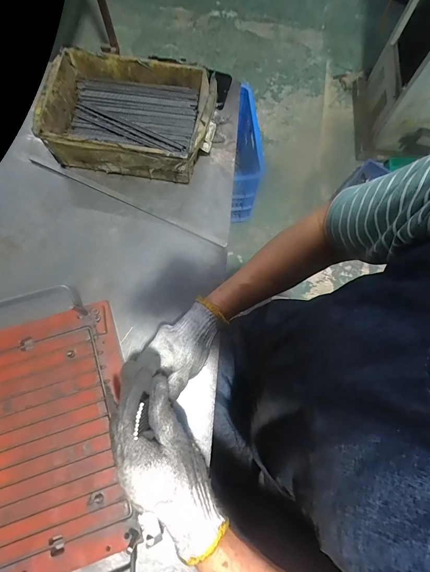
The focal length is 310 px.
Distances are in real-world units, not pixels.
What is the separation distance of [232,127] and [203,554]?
0.588 m

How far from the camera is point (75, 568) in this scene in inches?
13.92

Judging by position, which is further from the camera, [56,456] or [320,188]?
[320,188]

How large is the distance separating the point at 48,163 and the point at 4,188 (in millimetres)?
80

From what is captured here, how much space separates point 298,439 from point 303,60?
1.838 meters

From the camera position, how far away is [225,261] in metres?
0.490

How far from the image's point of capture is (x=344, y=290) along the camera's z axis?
1.003ft

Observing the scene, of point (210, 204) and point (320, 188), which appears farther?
point (320, 188)

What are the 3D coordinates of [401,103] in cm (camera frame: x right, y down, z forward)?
(64.2, -62.9, 105.9)

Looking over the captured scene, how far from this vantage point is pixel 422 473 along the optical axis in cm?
18.9

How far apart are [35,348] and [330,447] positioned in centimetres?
38.3

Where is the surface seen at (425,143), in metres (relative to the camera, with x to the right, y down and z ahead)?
(0.852, -0.579, 1.241)

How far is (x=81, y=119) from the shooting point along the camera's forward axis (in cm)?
51.1

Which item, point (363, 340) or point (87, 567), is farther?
point (87, 567)

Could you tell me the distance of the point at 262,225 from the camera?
1.273 metres

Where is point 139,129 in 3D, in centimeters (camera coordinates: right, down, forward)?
(-12.3, -25.5, 49.9)

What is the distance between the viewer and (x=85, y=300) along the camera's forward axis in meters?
0.454

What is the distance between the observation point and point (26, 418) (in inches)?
15.55

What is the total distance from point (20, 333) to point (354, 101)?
5.391ft

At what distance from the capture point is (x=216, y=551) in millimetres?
247

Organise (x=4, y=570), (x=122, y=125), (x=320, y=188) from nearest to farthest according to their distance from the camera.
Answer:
(x=4, y=570) → (x=122, y=125) → (x=320, y=188)

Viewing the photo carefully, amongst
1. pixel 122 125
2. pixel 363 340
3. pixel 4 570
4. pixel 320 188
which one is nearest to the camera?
pixel 363 340

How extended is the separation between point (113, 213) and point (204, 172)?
0.551 ft
